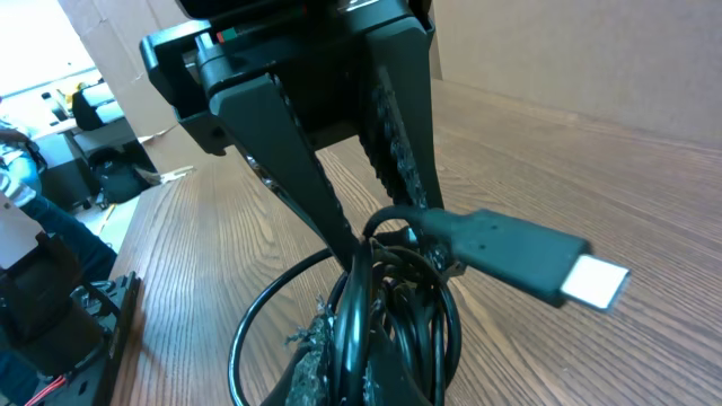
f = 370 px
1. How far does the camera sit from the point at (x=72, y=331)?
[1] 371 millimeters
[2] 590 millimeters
1
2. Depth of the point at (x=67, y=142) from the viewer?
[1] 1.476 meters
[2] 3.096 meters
2
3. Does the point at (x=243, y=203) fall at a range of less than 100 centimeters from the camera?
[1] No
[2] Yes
2
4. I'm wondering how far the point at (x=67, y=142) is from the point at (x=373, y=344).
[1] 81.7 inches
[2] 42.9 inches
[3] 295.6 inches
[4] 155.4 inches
4
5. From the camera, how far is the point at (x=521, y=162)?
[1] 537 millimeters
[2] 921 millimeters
1
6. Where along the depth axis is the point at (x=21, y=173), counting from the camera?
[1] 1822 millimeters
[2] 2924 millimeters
2
